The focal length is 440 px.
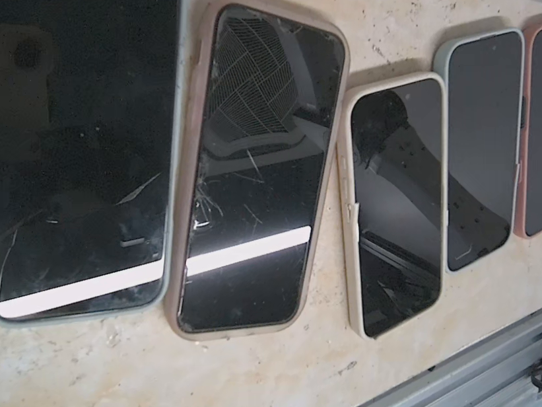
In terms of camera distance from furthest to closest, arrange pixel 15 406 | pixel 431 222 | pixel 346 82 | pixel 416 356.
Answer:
pixel 416 356
pixel 431 222
pixel 346 82
pixel 15 406

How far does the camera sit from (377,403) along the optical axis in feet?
1.06

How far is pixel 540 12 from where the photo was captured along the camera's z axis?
301 mm

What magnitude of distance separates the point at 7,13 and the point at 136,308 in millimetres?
124

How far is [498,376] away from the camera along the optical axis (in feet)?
1.29

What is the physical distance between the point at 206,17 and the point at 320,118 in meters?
0.07

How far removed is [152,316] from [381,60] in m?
0.18

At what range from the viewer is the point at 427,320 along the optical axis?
1.074ft

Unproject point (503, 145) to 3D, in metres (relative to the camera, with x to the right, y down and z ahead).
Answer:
(0.160, -0.038, 0.308)

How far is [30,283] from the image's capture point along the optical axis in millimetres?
178

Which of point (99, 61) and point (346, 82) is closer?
point (99, 61)

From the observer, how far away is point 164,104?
0.19m

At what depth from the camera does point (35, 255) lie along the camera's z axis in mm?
177

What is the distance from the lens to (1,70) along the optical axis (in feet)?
0.51

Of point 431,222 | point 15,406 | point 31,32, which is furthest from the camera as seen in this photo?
point 431,222

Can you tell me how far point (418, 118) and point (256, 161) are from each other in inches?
4.21

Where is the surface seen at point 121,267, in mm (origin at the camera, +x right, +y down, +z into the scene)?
(-66, 26, 196)

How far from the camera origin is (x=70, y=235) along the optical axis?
0.595 ft

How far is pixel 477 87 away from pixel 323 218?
12.8cm

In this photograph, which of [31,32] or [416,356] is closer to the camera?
[31,32]

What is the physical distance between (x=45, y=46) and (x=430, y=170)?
0.22 meters

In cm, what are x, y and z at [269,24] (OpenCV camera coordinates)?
(-0.1, -7.7, 20.0)

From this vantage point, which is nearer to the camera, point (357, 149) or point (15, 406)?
point (15, 406)
